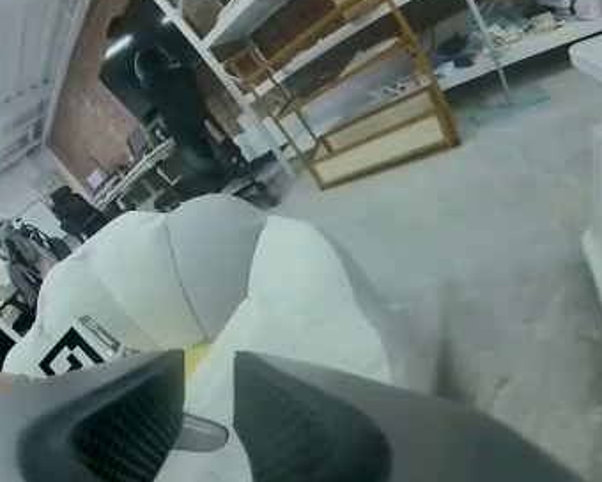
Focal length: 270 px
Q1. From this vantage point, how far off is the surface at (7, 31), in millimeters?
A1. 1115mm

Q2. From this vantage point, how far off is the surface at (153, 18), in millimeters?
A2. 1295mm

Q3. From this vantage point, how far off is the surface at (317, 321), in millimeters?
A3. 395mm

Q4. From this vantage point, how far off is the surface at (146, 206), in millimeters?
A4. 3624mm

